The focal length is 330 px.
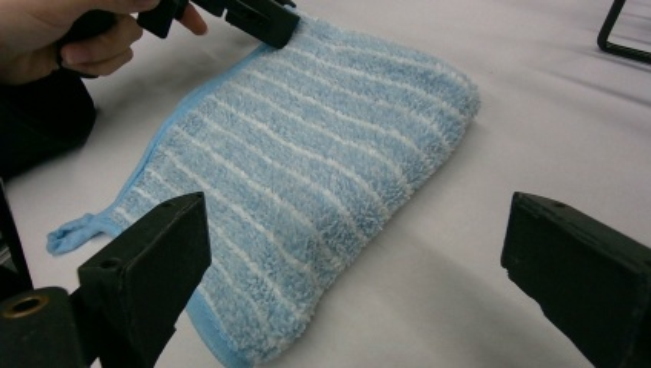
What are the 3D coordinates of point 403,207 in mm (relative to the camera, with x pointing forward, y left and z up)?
(154, -36, -11)

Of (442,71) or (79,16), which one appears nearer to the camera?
(442,71)

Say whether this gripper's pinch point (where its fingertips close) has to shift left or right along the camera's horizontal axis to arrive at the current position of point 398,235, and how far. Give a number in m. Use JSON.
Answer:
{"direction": "right", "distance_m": 0.024}

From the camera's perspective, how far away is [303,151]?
172 mm

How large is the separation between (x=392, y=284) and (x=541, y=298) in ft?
0.206

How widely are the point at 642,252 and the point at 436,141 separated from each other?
0.315ft

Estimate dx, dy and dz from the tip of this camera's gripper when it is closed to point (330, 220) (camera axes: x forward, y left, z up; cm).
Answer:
(3.2, 0.6, -0.9)

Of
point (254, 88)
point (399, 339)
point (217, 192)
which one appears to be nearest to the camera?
point (399, 339)

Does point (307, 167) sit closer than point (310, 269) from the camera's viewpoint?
No

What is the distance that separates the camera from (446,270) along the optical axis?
0.135 meters

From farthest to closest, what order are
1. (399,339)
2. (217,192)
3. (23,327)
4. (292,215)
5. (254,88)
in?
(254,88) → (217,192) → (292,215) → (399,339) → (23,327)

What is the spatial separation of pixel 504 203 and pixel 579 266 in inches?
3.07

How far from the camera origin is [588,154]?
0.145 m

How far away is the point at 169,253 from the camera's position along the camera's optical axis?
0.072m

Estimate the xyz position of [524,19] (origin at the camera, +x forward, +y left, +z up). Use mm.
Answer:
(199, -120, 99)

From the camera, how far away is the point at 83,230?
0.196m

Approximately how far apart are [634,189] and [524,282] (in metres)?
0.089

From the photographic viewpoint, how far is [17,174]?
0.800 ft

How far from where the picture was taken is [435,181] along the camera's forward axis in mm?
157

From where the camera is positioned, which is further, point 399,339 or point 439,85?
point 439,85

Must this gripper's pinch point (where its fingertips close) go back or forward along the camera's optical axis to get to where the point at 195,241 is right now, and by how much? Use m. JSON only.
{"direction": "back", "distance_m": 0.028}

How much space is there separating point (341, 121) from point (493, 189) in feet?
0.262

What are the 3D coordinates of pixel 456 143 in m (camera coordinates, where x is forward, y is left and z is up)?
(0.158, -0.063, 0.019)

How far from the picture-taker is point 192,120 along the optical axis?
206mm

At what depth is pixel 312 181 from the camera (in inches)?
6.24

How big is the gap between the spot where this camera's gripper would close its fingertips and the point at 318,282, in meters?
0.044

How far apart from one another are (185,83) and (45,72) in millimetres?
85
